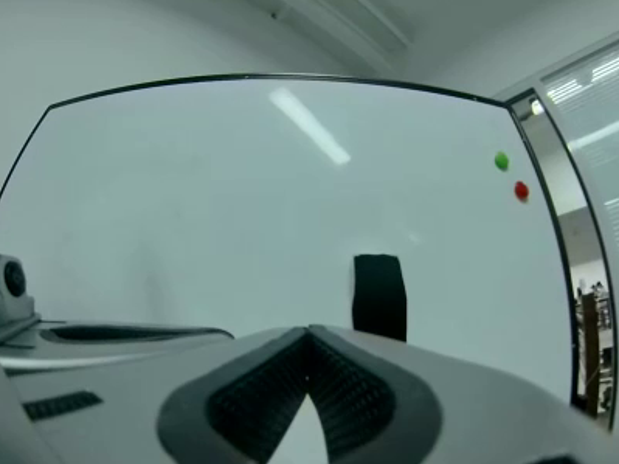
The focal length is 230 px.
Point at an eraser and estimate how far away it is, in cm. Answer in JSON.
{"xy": [377, 297], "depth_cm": 22.2}
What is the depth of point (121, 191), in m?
0.301
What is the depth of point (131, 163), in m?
0.322
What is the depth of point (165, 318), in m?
0.233
